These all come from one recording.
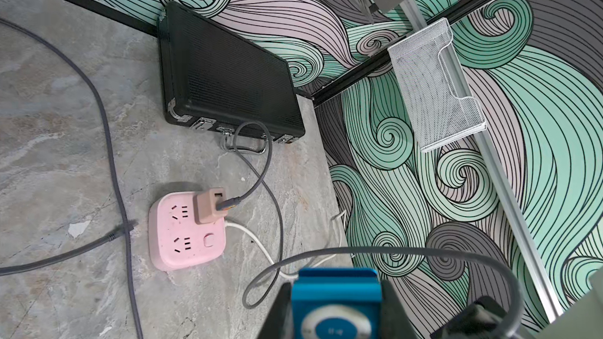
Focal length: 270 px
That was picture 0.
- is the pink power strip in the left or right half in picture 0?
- Left.
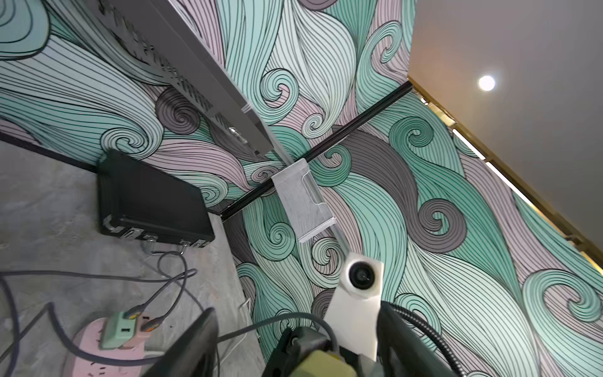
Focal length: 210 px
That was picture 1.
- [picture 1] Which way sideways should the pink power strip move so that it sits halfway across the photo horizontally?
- Right.
